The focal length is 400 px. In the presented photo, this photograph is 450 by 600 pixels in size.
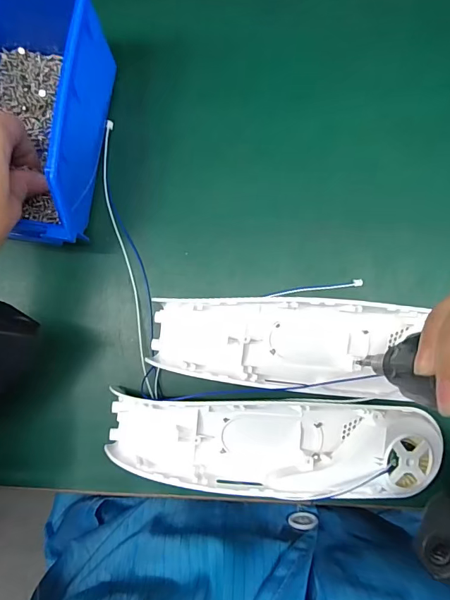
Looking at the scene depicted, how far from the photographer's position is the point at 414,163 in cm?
26.8

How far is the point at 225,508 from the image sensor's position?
0.28 meters

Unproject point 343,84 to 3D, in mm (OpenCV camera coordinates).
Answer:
(76, -140, 277)

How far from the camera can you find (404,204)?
0.873 feet

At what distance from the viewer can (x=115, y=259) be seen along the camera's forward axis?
0.28 m

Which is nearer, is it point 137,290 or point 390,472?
point 390,472

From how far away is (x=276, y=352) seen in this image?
0.763ft

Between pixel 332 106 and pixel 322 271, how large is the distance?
4.25 inches

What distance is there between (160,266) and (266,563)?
0.19m

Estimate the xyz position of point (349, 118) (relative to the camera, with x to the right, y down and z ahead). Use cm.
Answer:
(8.0, -11.7, 27.4)

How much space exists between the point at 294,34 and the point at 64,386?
28.6cm

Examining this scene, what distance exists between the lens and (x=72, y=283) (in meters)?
0.28

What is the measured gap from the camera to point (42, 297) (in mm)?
286

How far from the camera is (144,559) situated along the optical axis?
0.24 meters

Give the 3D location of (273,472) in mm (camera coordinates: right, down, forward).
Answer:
(27, 97, 223)

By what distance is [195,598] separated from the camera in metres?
0.19

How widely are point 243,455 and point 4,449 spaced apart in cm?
16.7

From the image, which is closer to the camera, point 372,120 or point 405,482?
point 405,482

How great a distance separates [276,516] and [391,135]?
10.41 inches

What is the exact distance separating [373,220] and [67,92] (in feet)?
0.64

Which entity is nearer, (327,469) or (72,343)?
(327,469)
